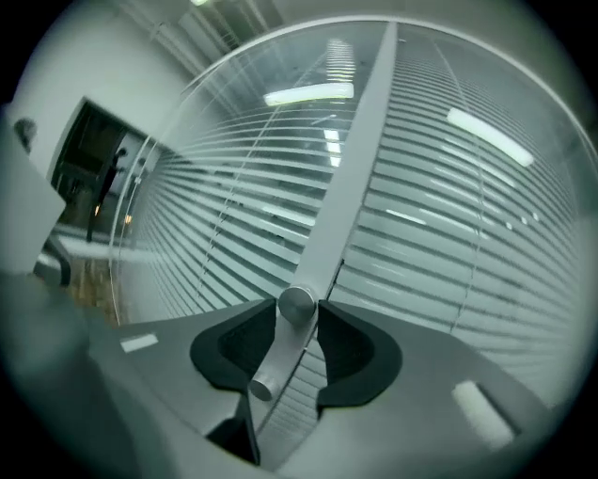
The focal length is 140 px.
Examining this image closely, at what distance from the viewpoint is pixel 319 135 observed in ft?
0.561

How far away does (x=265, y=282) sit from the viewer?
168 mm

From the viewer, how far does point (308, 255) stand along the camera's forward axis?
0.387ft

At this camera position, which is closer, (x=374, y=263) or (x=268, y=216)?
(x=374, y=263)

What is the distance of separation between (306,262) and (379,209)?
0.094m

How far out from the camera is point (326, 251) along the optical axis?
11.2 cm

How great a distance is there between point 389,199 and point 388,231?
3.6 centimetres

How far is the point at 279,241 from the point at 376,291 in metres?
0.120

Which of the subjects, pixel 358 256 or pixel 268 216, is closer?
pixel 358 256

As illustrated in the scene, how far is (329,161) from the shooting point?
16.0 centimetres

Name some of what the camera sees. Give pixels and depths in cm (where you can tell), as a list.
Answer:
- short lever [263, 386]
- round metal knob [296, 300]: 11.4 cm
- blinds [440, 244]
- grey frame post [350, 177]: 11.4 cm

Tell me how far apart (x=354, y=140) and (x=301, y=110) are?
5.90 inches

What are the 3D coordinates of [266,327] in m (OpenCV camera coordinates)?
(-0.023, 0.062, 0.090)

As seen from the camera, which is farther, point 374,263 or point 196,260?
point 196,260

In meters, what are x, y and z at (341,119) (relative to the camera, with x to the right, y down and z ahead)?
(0.061, -0.171, 0.162)

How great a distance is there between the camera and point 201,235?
0.229m

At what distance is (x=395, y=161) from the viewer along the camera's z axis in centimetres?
13.3

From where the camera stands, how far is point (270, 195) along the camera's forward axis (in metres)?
0.184
